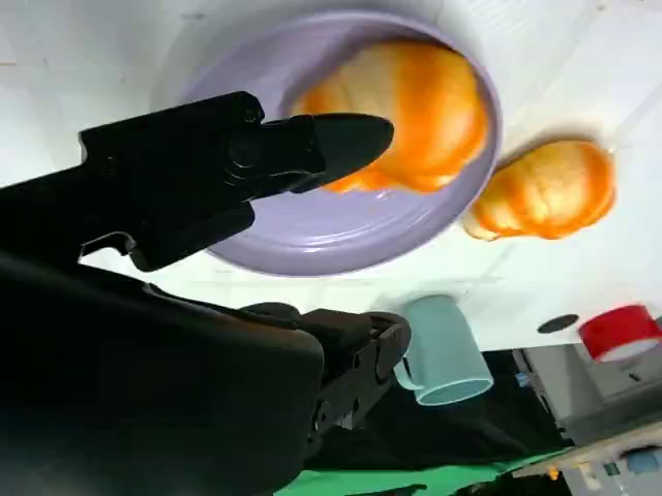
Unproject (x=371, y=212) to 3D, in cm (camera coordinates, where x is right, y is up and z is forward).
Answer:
(2.9, 2.9, 29.3)

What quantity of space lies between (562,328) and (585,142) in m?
0.40

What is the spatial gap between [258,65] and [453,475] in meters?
1.01

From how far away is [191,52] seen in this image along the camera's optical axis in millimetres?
188

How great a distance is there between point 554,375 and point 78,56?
2.24 m

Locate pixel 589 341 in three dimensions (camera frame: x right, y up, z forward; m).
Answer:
(0.376, -0.131, 0.587)

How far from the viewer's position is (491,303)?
471mm

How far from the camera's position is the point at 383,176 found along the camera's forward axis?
0.714 feet

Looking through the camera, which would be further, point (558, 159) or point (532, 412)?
point (532, 412)

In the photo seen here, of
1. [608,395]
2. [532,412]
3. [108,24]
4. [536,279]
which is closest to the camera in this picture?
[108,24]

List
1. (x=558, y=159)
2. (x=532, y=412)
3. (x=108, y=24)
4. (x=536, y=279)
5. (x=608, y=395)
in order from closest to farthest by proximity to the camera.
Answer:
1. (x=108, y=24)
2. (x=558, y=159)
3. (x=536, y=279)
4. (x=532, y=412)
5. (x=608, y=395)

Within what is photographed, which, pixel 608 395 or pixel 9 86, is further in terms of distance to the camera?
pixel 608 395

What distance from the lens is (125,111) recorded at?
206mm

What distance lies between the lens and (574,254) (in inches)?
16.10

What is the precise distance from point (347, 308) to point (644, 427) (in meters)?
1.76

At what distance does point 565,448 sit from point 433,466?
0.40 m

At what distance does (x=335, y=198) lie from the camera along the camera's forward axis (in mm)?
279

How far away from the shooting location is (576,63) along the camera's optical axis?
0.23 m

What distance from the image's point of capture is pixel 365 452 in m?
0.80

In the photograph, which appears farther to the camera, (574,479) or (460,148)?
(574,479)

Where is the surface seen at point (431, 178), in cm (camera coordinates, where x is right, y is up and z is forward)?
(5.3, 3.9, 21.4)

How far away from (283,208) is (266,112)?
0.08 metres

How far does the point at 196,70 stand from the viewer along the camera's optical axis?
19.5 centimetres
